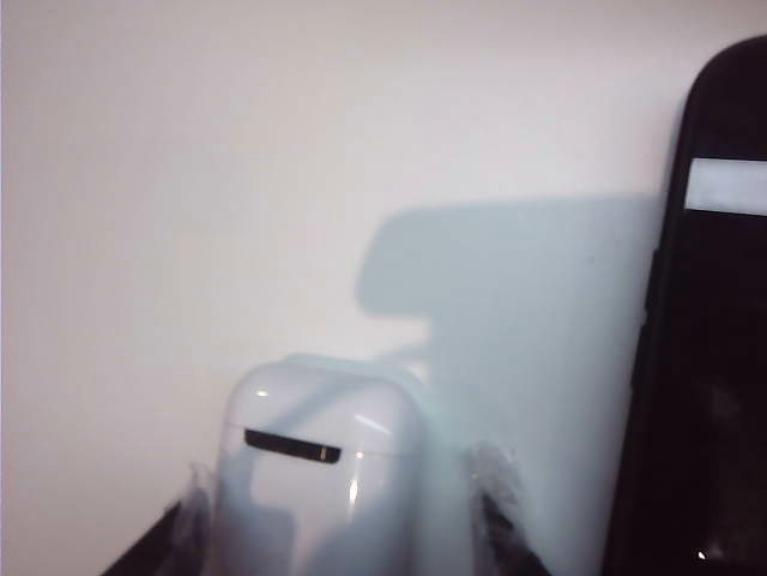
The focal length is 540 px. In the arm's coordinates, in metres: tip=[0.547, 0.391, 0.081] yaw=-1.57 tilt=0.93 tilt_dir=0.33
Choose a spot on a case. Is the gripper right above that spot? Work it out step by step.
Case: at (318, 468)
Where the gripper would land: (350, 497)
Offset right in the picture ≈ -0.006 m
Offset up in the picture ≈ 0.005 m
Picture right, in the arm's axes = (cos(yaw), sin(yaw)) = (cos(-1.57), sin(-1.57)) = (0.001, -1.000)
Picture up, in the arm's axes = (-sin(yaw), cos(yaw)) = (1.000, 0.001)
Move = offset right · picture right + offset up · picture up = -0.006 · (0.001, -1.000) + 0.005 · (1.000, 0.001) = (0.005, 0.006) m
Target = tip + move = (0.547, 0.391) + (0.005, 0.006) = (0.552, 0.397) m
Distance to move = √(0.005² + 0.006²) = 0.008 m
Lined up (within 0.02 m)? 0.008 < 0.02, so yes
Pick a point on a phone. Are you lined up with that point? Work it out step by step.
Phone: at (707, 361)
Where the gripper would land: (350, 497)
Offset right in the picture ≈ 0.061 m
Offset up in the picture ≈ 0.024 m
Picture right, in the arm's axes = (cos(yaw), sin(yaw)) = (cos(-1.57), sin(-1.57)) = (0.001, -1.000)
Picture up, in the arm's axes = (-sin(yaw), cos(yaw)) = (1.000, 0.001)
Move = offset right · picture right + offset up · picture up = 0.061 · (0.001, -1.000) + 0.024 · (1.000, 0.001) = (0.024, -0.061) m
Target = tip + move = (0.547, 0.391) + (0.024, -0.061) = (0.571, 0.330) m
Distance to move = √(0.024² + (-0.061)²) = 0.066 m
Lined up (within 0.02 m)? 0.066 ≥ 0.02, so no
